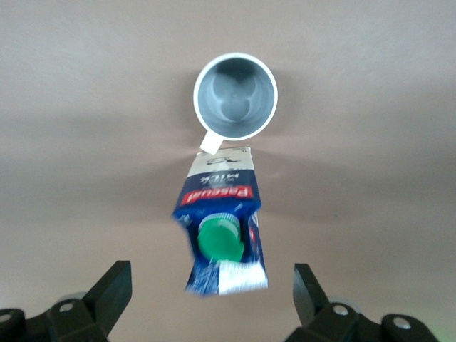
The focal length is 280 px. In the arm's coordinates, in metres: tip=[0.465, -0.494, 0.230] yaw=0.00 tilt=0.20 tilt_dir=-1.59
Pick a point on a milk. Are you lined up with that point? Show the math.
Milk: pixel (221, 229)
Spot straight below the gripper: (215, 247)
Error right in the picture ≈ 0.004 m
Error up in the picture ≈ 0.014 m
Picture right, in the arm's axes = (cos(yaw), sin(yaw)) = (cos(0.00), sin(0.00)) = (1.000, 0.000)
Picture up, in the arm's axes = (-sin(yaw), cos(yaw)) = (0.000, 1.000)
Move = error right · picture right + error up · picture up = 0.004 · (1.000, 0.000) + 0.014 · (0.000, 1.000) = (0.004, 0.014) m
New position = tip + move = (0.465, -0.494) + (0.004, 0.014) = (0.469, -0.480) m
Length of the move = √(0.004² + 0.014²) = 0.015 m
Lined up (within 0.02 m)? 0.015 < 0.02, so yes
